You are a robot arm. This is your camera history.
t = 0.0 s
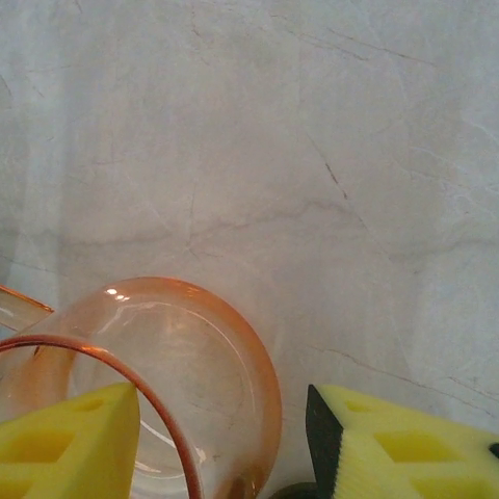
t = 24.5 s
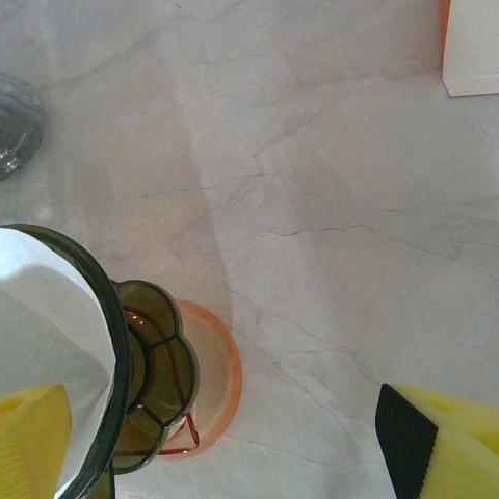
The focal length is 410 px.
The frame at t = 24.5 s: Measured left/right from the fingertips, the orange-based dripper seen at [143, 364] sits 0.04 m to the left.
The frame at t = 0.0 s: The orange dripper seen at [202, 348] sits 0.18 m from the camera.
